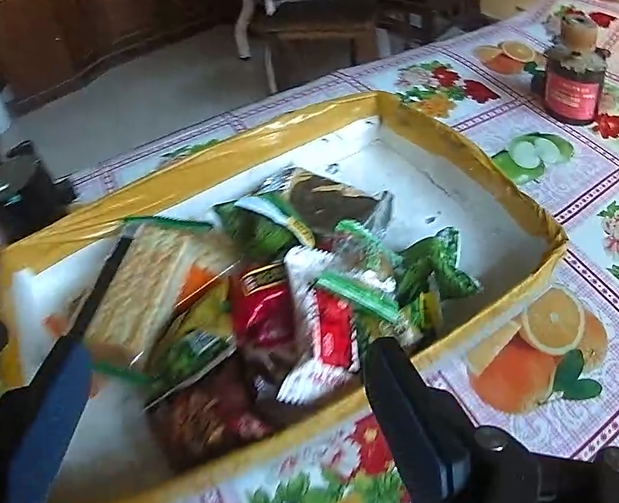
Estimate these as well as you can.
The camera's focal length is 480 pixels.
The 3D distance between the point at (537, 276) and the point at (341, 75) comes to 30.3 cm.
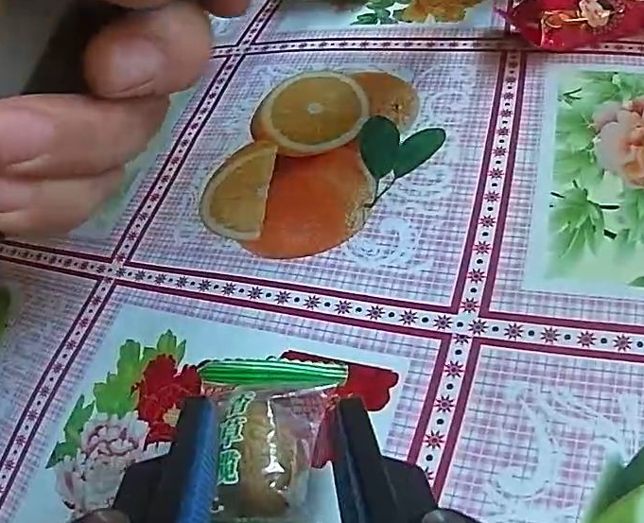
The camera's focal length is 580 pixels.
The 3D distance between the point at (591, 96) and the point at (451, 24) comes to 7.2 cm.
